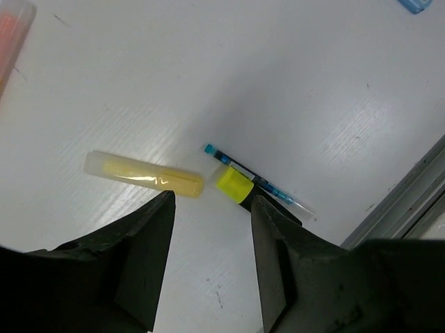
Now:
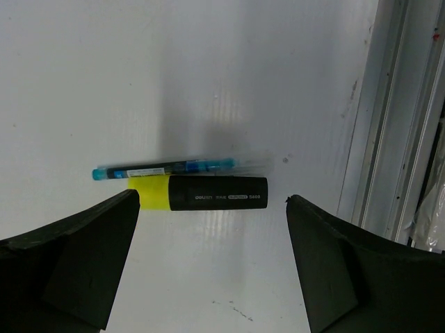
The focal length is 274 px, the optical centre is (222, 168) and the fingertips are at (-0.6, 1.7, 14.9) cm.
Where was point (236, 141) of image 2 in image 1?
[298, 189]
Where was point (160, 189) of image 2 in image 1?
[245, 188]
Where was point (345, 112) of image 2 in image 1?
[359, 215]
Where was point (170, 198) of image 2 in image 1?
[246, 198]
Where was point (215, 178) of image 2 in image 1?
[274, 201]
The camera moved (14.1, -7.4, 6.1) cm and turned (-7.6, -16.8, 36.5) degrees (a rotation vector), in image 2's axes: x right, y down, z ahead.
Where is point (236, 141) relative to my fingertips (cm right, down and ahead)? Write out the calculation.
In image 1: (298, 189)
Lens distortion: small
Corrected for the turn = (298, 189) rotated by (7.6, 16.8, -36.5) degrees = (376, 71)
Parallax in x = 376 - 236 = 140 px
Pixels from centre = 376 - 222 = 154 px
Depth = (focal length * move right - pixels from centre * move ahead) / parallax = (274 * 14.1 - 154 * 6.1) / 140 = (3863.4 - 939.4) / 140 = 2924 / 140 = 20.9 cm
Right of the camera = (x - centre x) * depth / focal length = (236 - 222) * 20.9 / 274 = 1.1 cm
Down from the camera = (y - centre y) * depth / focal length = (141 - 168) * 20.9 / 274 = -2.1 cm
From the fingertips = (right, down, depth) - fingertips = (1.1, -2.1, 20.9) - (-0.6, 1.7, 14.9) = (1.7, -3.8, 6.0) cm
Is that point where the fingertips would close? no
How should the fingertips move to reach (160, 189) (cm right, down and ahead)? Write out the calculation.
In image 1: (245, 188)
Lens distortion: small
Corrected for the turn = (245, 188) rotated by (7.6, 16.8, -36.5) degrees = (322, 109)
Parallax in x = 322 - 160 = 162 px
Pixels from centre = 322 - 222 = 100 px
Depth = (focal length * move right - pixels from centre * move ahead) / parallax = (274 * 14.1 - 100 * 6.1) / 162 = (3863.4 - 610) / 162 = 3253.4 / 162 = 20.1 cm
Right of the camera = (x - centre x) * depth / focal length = (160 - 222) * 20.1 / 274 = -4.5 cm
Down from the camera = (y - centre y) * depth / focal length = (189 - 168) * 20.1 / 274 = 1.5 cm
From the fingertips = (right, down, depth) - fingertips = (-4.5, 1.5, 20.1) - (-0.6, 1.7, 14.9) = (-3.9, -0.2, 5.2) cm
Is that point where the fingertips would close? no
